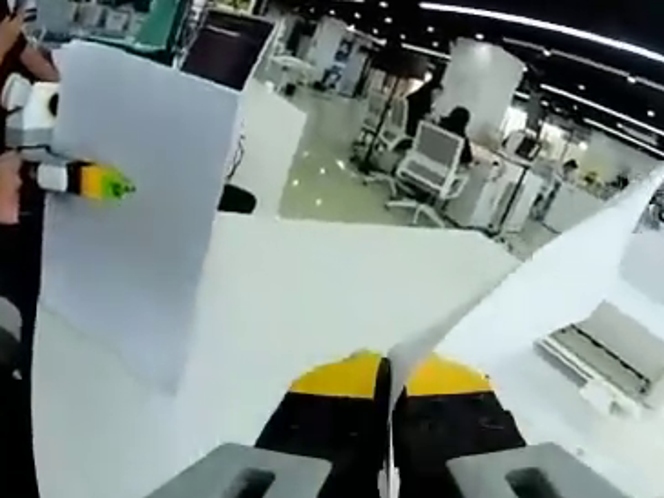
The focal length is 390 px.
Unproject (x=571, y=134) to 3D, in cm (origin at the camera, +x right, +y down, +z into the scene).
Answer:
(350.7, -159.3, 466.0)

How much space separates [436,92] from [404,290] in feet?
11.289

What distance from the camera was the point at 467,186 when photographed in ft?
11.384

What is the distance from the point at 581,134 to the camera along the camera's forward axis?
15.016ft

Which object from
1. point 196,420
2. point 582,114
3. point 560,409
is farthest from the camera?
point 582,114

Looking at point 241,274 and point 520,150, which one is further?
point 520,150

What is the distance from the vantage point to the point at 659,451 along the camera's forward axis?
16.18 inches

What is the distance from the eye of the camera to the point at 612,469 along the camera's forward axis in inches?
15.09

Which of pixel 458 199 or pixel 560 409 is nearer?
pixel 560 409

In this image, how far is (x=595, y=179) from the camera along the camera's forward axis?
4.509 meters

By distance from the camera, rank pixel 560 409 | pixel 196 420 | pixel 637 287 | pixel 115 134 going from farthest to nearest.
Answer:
pixel 637 287 > pixel 560 409 > pixel 196 420 > pixel 115 134

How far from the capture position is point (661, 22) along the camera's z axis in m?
2.107

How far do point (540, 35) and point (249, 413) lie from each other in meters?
5.756

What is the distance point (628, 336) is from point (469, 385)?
726 mm

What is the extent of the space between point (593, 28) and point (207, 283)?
4.661m

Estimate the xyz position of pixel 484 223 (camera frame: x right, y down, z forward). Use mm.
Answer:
(1538, -231, 3686)

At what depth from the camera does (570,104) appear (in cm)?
458.9

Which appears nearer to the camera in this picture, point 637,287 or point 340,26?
point 637,287

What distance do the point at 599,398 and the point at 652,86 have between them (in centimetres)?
535.6

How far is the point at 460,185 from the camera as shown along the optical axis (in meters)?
3.255

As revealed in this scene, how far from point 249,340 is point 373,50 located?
5.172m

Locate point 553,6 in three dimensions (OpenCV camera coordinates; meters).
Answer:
(2.404, -2.614, 3.076)

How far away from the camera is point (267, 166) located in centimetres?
220.0
